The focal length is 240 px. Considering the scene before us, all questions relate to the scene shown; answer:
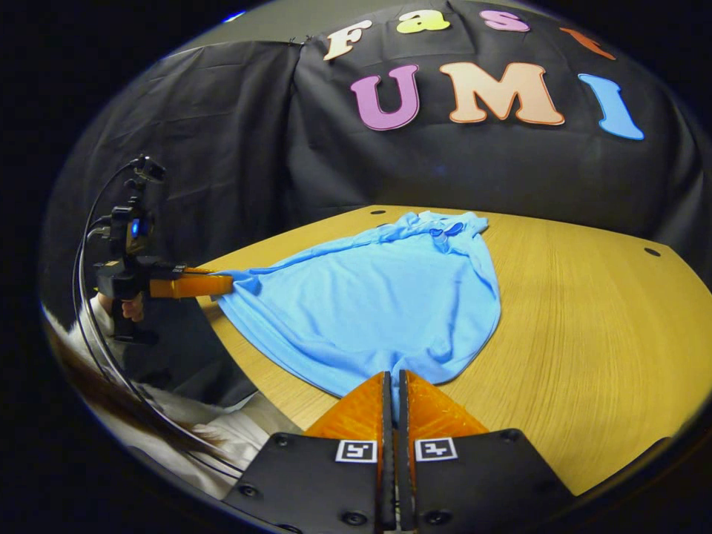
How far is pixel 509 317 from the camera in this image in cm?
21.5

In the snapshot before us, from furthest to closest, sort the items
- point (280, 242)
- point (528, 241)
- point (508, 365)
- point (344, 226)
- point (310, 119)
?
point (310, 119)
point (344, 226)
point (280, 242)
point (528, 241)
point (508, 365)

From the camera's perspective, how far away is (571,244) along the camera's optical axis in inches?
13.70

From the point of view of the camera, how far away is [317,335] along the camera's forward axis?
0.815 feet

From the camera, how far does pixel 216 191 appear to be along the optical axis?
2.501ft

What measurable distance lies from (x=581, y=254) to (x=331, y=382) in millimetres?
484

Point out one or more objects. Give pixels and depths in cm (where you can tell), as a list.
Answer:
- wooden table (602,326)
- light blue shirt (372,305): 29.1 cm

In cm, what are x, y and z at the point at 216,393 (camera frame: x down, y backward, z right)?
(63.0, -80.0, -67.7)

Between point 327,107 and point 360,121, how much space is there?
0.211 metres

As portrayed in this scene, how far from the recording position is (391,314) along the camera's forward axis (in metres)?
0.270

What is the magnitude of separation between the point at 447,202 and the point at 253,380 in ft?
2.572

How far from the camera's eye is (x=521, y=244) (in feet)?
1.269

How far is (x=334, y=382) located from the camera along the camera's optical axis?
0.591 feet

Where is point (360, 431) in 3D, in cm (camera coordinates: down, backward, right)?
(7.7, -7.7, -0.2)

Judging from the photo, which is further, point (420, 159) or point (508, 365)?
point (420, 159)

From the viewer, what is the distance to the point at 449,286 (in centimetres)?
29.7

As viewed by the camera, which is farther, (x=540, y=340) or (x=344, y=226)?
(x=344, y=226)

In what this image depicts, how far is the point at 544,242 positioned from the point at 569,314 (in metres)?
0.266
